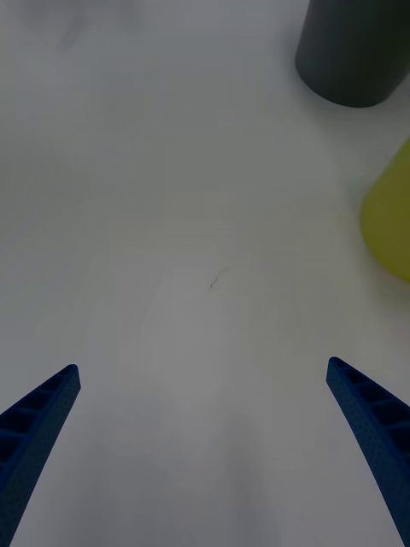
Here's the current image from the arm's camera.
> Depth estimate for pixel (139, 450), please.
About 29.3 cm.
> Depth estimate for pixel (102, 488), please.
About 27.8 cm.
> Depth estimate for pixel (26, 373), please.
About 30.3 cm.
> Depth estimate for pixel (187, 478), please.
About 28.9 cm.
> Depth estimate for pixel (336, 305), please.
About 37.2 cm.
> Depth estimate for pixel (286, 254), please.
About 38.8 cm.
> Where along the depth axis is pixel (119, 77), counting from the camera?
About 45.5 cm.
